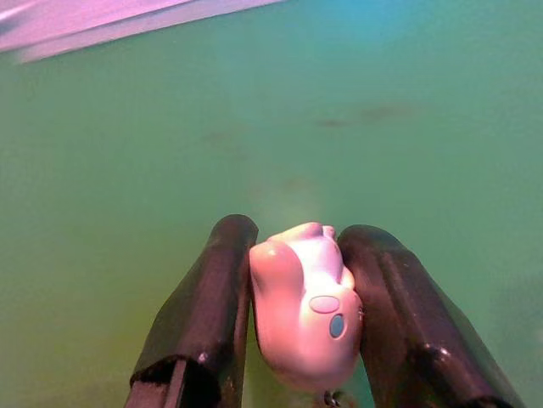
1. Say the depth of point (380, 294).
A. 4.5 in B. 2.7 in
B
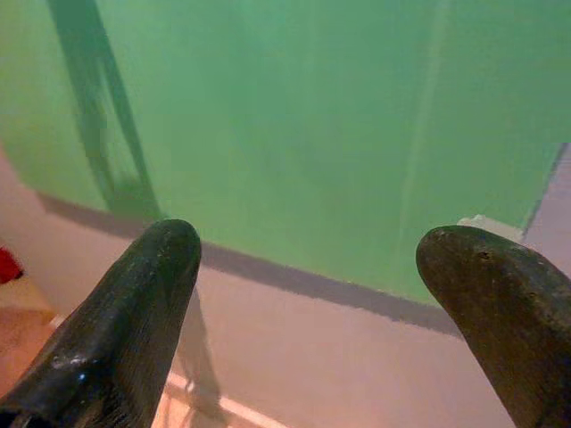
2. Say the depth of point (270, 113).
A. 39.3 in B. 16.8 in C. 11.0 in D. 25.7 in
C
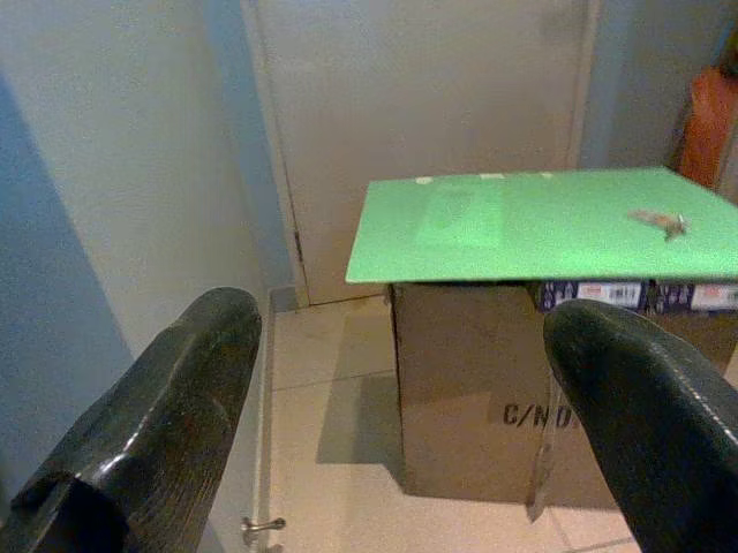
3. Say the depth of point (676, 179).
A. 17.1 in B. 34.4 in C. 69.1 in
B
